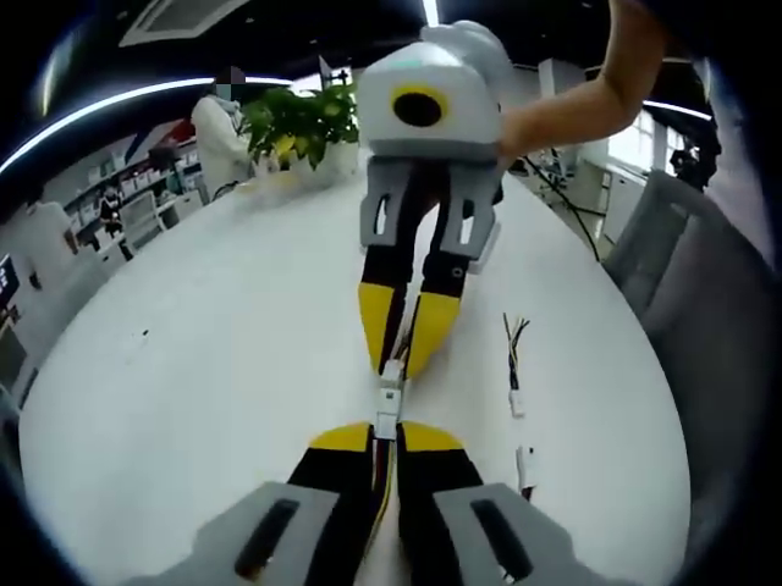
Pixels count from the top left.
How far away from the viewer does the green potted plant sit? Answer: The camera is 19.4in from the green potted plant.
